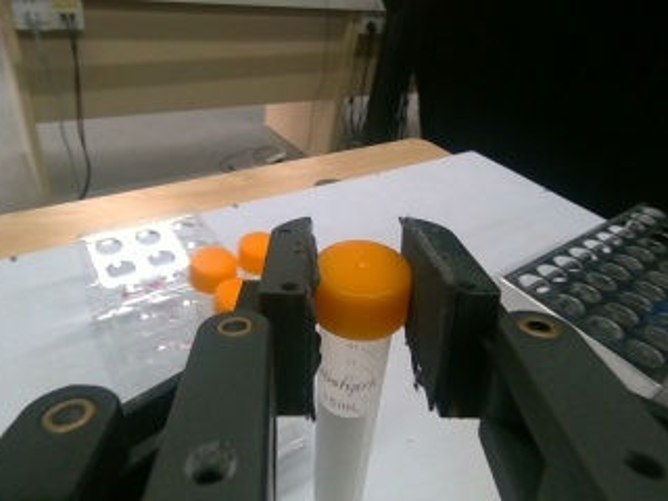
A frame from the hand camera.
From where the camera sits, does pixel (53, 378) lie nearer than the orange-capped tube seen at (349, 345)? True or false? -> false
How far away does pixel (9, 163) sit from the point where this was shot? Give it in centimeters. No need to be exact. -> 174 centimeters
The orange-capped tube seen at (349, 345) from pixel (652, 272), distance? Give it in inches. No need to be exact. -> 13 inches
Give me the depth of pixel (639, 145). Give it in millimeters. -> 1016 millimeters
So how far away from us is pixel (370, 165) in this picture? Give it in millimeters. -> 636 millimeters
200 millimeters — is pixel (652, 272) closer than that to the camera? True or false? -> false
